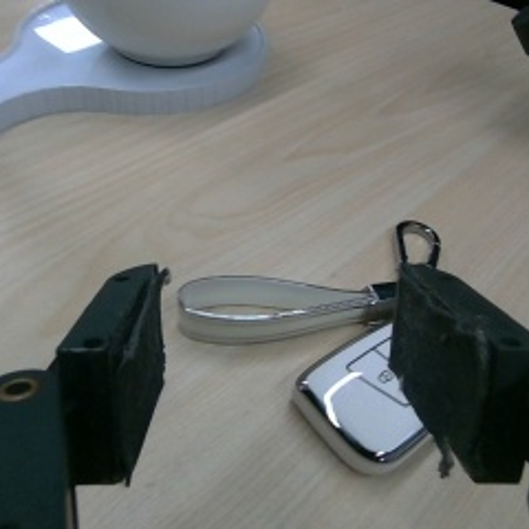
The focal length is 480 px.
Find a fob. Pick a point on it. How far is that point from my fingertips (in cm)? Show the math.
Where the fingertips would meet: pixel (283, 292), depth ≈ 11.2 cm
Fob: pixel (351, 402), depth ≈ 15.1 cm
Forward = object depth − fingertip depth = 15.1 − 11.2 = 3.9 cm
Right of the fingertips ≈ 2.5 cm
Down from the fingertips ≈ 3.7 cm
Straight-line distance = √(forward² + right² + down²) = √(3.9² + 2.5² + 3.7²) = 5.9 cm
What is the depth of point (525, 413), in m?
0.070
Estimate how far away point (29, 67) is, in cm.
27.9
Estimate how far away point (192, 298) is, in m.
0.177
